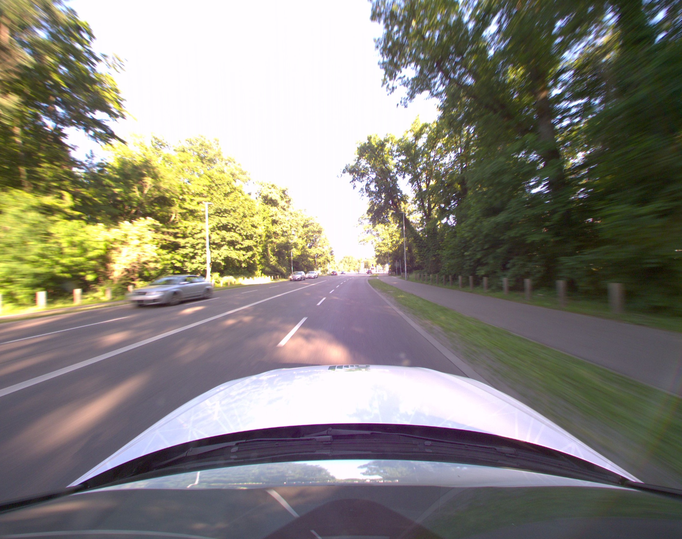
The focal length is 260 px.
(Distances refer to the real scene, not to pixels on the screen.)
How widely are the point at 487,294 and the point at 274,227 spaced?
43.7m

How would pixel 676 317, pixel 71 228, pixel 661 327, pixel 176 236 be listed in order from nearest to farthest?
pixel 661 327
pixel 676 317
pixel 71 228
pixel 176 236

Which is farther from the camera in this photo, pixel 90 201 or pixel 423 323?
pixel 90 201

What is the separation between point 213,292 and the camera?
14.8 metres

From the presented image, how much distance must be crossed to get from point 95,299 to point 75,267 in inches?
89.4

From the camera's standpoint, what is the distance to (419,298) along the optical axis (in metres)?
12.6

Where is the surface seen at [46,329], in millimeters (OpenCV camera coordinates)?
(-8031, 1645, 6859)

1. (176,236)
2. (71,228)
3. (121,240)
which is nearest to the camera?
(71,228)

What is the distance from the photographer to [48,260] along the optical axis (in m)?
14.7

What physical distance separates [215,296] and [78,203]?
39.7 feet

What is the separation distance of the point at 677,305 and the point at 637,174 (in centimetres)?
347

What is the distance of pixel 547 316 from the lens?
7.24 metres

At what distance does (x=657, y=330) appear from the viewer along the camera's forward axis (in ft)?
17.4

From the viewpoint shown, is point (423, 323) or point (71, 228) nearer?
point (423, 323)

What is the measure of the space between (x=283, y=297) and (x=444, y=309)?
9115 millimetres

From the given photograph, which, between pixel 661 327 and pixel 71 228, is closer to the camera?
pixel 661 327

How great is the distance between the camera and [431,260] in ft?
96.1

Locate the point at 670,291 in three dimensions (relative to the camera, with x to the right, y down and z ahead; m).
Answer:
(8.27, 0.60, 6.51)

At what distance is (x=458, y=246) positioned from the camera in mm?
17115

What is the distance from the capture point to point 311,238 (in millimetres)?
77685

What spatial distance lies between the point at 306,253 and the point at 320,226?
8.95 m

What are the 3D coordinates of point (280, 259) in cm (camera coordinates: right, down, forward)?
(-1359, -182, 5339)

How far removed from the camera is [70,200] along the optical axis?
650 inches
